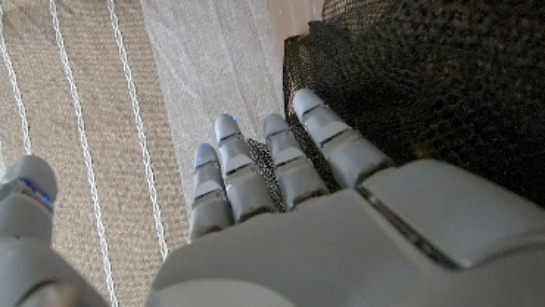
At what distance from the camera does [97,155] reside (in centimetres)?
55.4

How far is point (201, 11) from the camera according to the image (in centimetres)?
57.4

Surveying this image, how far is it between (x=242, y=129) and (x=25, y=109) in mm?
408

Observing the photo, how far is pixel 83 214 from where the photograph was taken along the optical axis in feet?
1.811

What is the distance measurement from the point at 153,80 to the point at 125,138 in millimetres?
110

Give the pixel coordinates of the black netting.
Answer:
(486, 50)

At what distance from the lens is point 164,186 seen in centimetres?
56.8

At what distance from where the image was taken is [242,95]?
1.921ft

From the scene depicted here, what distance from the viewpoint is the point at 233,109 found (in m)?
0.584

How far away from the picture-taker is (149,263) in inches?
22.24

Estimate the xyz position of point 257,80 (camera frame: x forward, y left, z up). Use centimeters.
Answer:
(58.9, 3.1, 12.1)

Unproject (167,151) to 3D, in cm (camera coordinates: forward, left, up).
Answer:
(56.9, 19.2, 0.4)

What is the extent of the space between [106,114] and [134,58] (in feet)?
0.355

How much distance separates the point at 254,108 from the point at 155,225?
0.261 m

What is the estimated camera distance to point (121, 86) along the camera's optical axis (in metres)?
0.557
